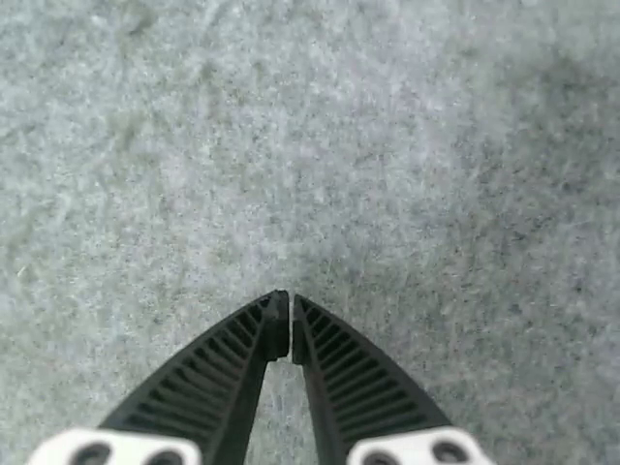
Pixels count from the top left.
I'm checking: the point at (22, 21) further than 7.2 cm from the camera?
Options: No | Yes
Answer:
Yes
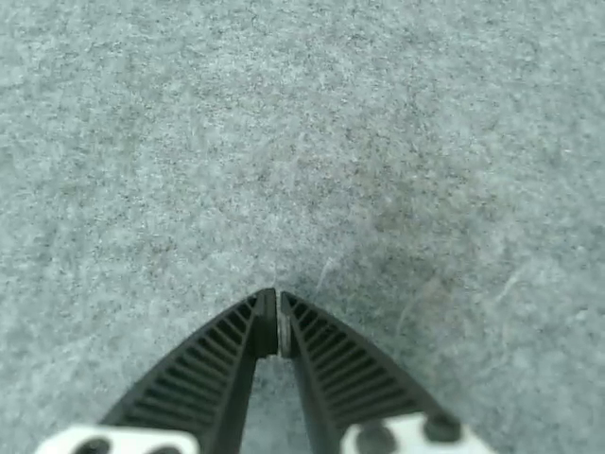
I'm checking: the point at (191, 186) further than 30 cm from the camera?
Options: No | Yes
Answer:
No
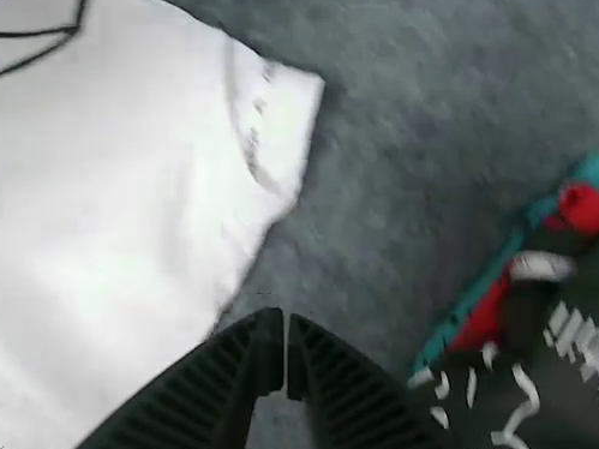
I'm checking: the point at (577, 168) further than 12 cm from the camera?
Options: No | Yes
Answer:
Yes
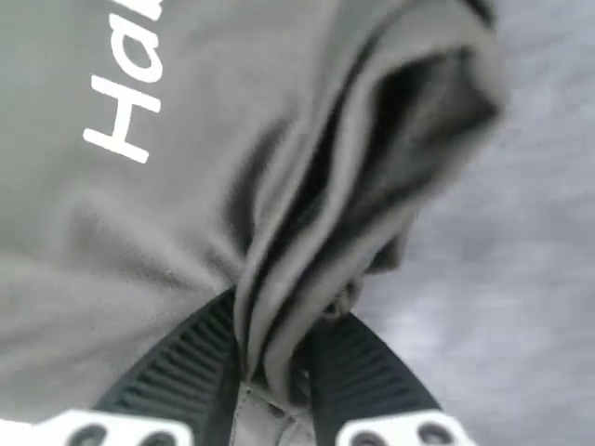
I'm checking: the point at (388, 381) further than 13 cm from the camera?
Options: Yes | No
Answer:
No
